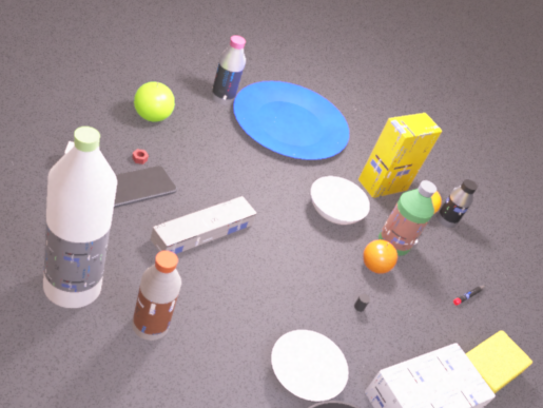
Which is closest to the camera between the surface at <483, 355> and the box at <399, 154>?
surface at <483, 355>
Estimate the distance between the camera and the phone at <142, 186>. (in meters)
1.21
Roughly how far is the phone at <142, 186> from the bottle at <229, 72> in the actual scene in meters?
0.35
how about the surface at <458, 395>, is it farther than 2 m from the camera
no
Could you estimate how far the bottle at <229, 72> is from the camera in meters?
1.41
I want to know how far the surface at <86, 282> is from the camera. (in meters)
0.96
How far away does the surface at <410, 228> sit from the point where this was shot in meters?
1.22
